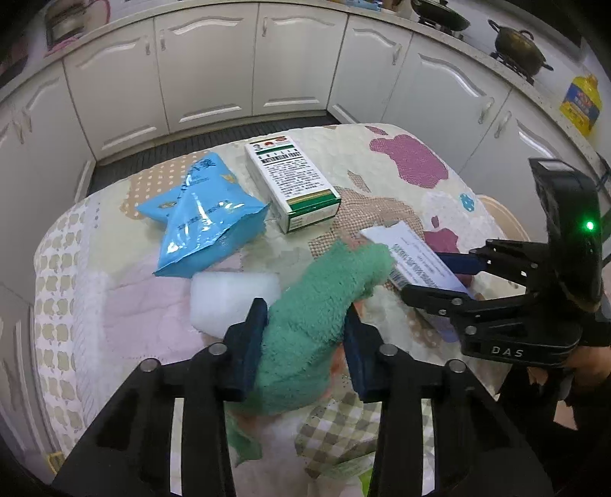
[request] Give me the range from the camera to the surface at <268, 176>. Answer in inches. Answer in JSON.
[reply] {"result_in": 7.5}
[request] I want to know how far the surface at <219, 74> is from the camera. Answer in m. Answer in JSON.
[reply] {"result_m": 0.829}
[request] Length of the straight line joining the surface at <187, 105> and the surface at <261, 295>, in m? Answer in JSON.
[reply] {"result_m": 1.192}
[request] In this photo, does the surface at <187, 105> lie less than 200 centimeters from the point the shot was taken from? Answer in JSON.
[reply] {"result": true}
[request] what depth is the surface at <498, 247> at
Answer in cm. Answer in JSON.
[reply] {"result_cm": 16.0}
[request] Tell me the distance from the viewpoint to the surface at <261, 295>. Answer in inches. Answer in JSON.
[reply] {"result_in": 5.4}
